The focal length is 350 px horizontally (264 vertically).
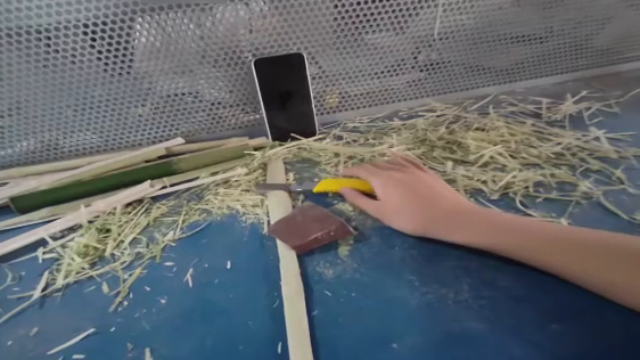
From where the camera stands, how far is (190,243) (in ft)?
1.216

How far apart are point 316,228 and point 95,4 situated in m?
0.433

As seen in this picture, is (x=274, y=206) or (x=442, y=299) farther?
(x=274, y=206)

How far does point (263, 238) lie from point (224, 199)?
98 mm

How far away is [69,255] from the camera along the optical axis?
0.340m

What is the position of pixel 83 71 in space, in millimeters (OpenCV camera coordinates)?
(-321, -195, 457)

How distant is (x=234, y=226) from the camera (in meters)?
0.396

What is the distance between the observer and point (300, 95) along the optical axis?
0.562 metres

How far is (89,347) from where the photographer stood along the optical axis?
0.256 metres

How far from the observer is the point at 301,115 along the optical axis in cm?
57.7

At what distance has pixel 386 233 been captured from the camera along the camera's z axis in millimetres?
388

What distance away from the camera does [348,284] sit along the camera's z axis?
32.3 centimetres

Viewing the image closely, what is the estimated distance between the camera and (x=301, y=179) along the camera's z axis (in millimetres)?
481

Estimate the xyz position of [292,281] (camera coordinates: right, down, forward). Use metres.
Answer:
(-0.026, 0.124, 0.310)

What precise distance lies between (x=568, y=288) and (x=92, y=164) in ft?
2.023

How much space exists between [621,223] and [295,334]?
0.373 metres

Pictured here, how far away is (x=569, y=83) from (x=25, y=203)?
3.236 feet

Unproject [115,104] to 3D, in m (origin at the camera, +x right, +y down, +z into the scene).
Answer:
(-0.306, -0.148, 0.502)

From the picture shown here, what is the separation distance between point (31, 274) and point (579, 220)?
0.592 m
